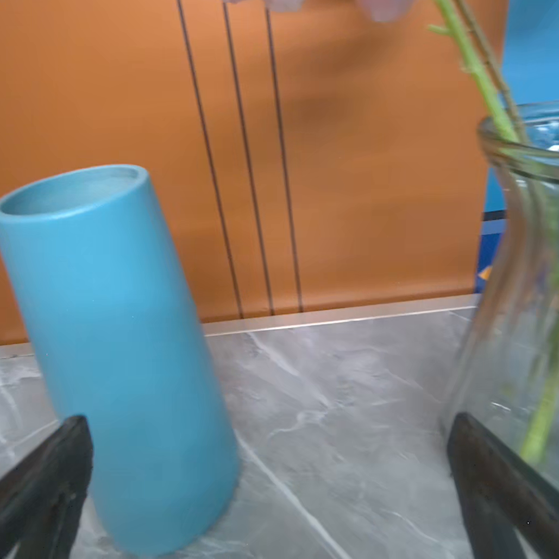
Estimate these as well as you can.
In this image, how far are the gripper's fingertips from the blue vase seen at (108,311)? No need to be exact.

Right now, the blue vase is 102 millimeters from the gripper tips.

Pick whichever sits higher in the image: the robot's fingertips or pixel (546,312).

Pixel (546,312) is higher in the image.

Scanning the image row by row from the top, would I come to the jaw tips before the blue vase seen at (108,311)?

No.

